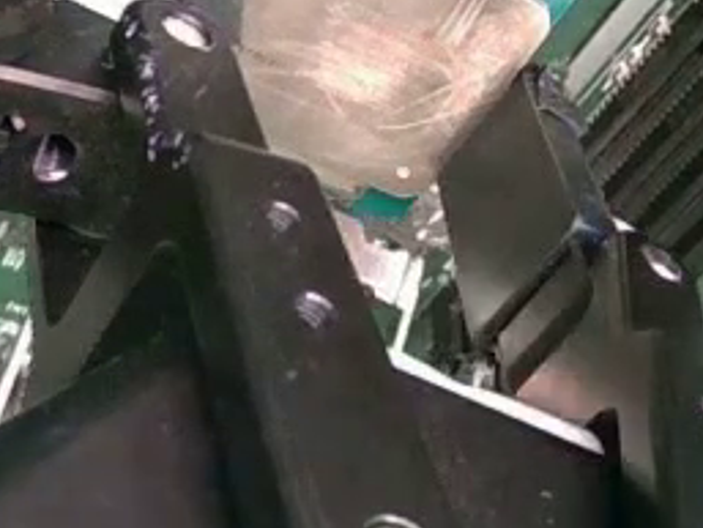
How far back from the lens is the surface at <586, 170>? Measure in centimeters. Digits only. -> 13.6
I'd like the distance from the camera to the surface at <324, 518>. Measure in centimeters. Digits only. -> 6.5
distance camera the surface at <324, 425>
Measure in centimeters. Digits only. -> 7.1
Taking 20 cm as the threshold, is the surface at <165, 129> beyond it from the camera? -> no
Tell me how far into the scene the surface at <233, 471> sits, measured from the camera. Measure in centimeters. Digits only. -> 7.1
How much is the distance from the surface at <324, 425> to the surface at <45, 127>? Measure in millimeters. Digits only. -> 47
